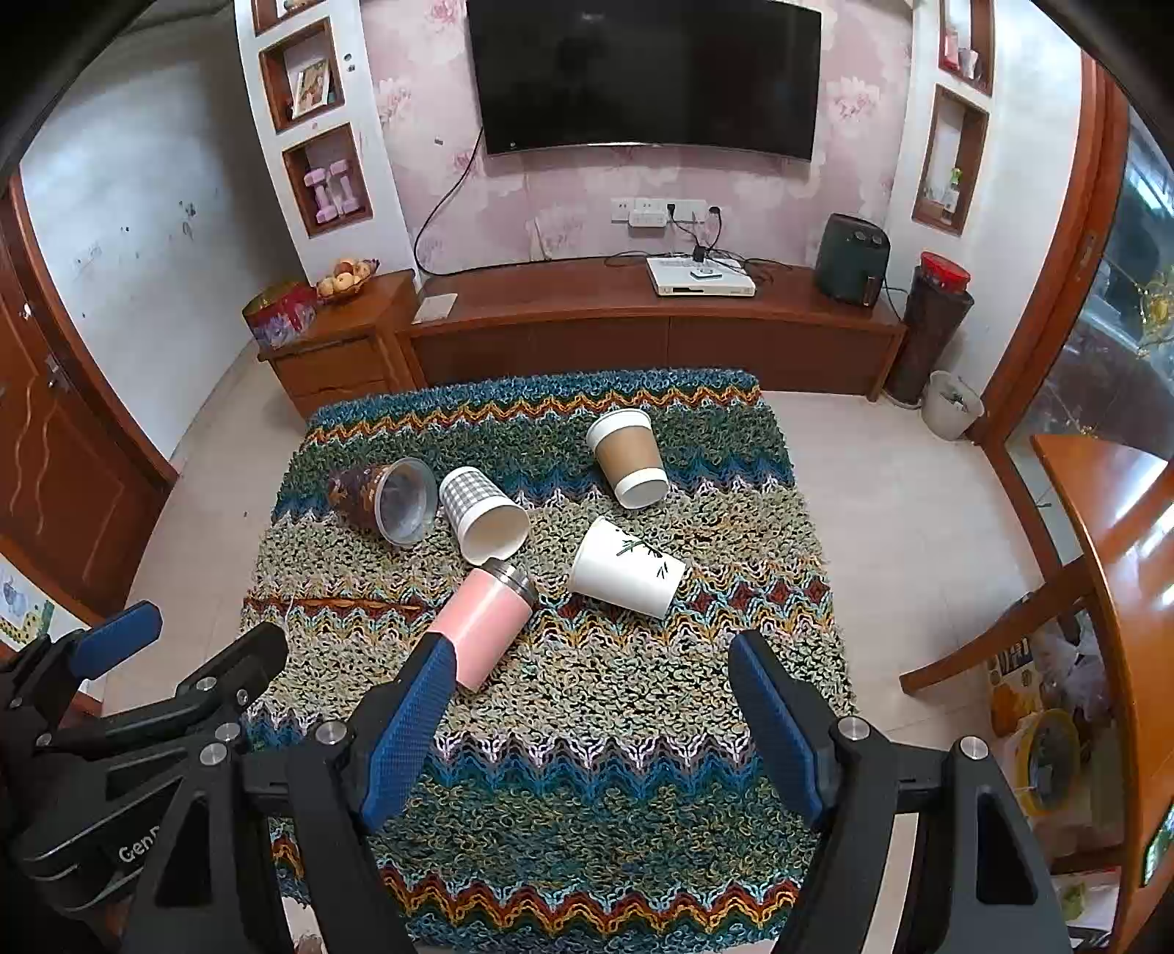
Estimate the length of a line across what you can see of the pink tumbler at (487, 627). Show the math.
Actual size: about 6.3 cm
Opposite edges: (449, 600), (511, 645)
Size in the image = sqrt((511 - 449)^2 + (645 - 600)^2) = 77 px
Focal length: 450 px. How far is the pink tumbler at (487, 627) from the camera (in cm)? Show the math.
Depth = focal length * actual size / size in the image = 450 * 6.3 / 77 = 36.8 cm
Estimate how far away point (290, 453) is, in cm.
147.8
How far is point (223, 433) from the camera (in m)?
1.612
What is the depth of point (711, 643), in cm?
38.1
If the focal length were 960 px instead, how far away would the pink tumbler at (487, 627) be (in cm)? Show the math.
Depth = focal length * actual size / size in the image = 960 * 6.3 / 77 = 78.5 cm
